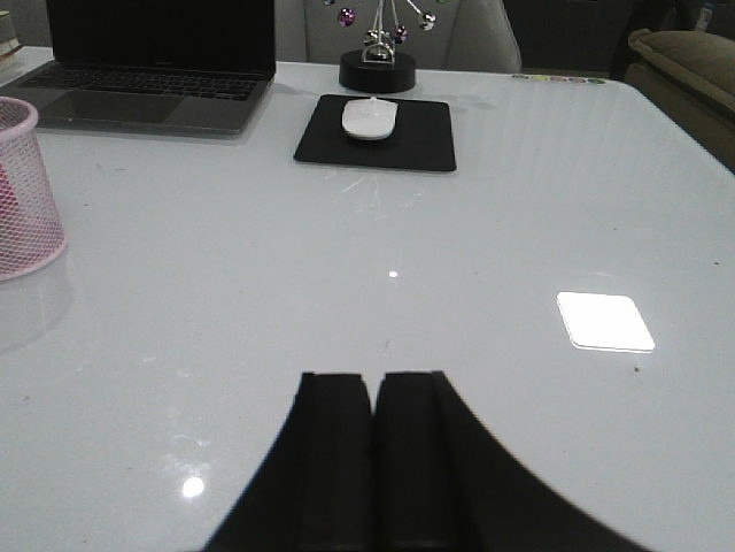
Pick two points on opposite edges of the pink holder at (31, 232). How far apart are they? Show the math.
Physical span ≈ 10.9 cm
Opposite edges: (33, 107), (33, 269)
Apparent span = 269 - 107 = 162 px
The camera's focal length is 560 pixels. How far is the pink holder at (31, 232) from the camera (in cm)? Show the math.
Distance from the camera = focal length · physical span / apparent span = 560 · 10.9 / 162 = 37.7 cm
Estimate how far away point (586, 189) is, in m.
0.542
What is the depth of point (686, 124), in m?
1.289
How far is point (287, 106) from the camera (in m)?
0.695
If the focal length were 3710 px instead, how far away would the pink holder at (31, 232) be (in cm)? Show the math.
Distance from the camera = focal length · physical span / apparent span = 3710 · 10.9 / 162 = 249.6 cm
